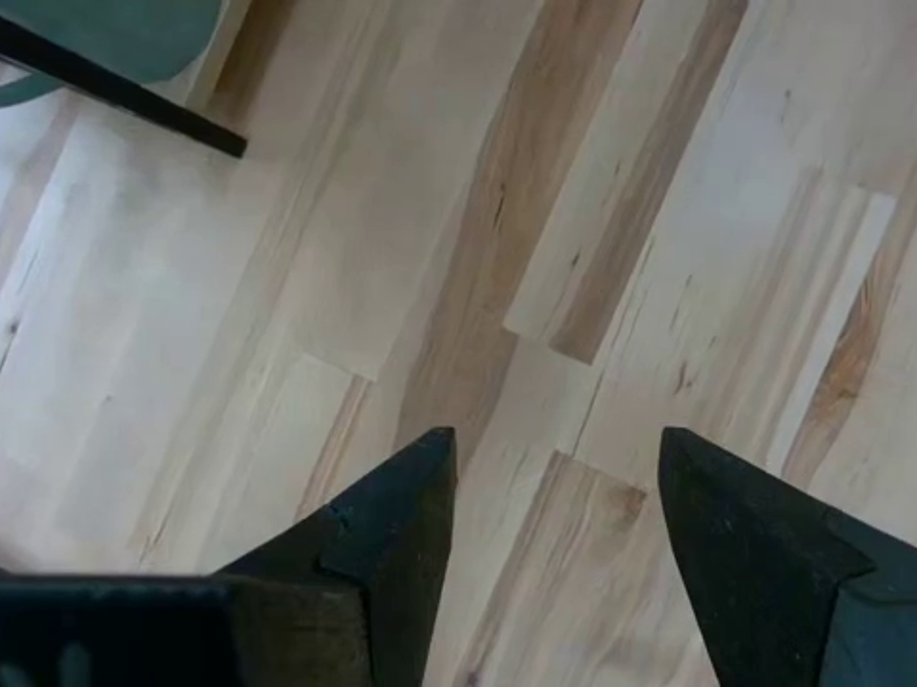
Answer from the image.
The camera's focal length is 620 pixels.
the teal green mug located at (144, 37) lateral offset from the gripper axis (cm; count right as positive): -16
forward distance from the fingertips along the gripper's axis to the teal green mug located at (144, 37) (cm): 17
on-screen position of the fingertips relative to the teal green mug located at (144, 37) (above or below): below
